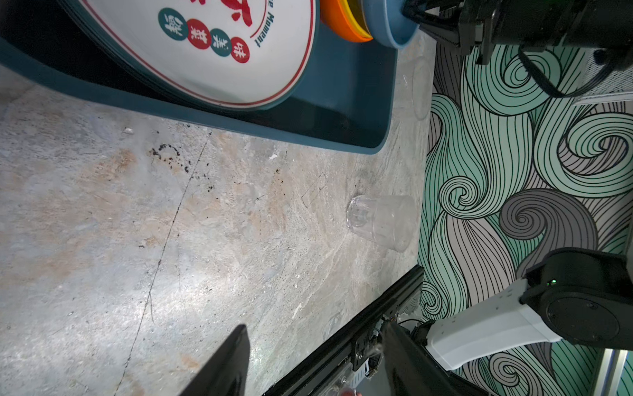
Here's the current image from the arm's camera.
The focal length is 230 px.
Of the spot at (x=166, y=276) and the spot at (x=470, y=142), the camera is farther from the spot at (x=470, y=142).
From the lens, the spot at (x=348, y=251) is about 41.4 cm away.
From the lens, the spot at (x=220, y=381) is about 6.4 cm away.
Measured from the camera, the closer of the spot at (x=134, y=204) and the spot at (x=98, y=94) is the spot at (x=98, y=94).
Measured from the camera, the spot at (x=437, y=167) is 70.9 cm away.
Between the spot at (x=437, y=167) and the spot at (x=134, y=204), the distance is 74.0 cm.
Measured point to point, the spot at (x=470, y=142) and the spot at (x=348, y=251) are 50.0 cm apart.
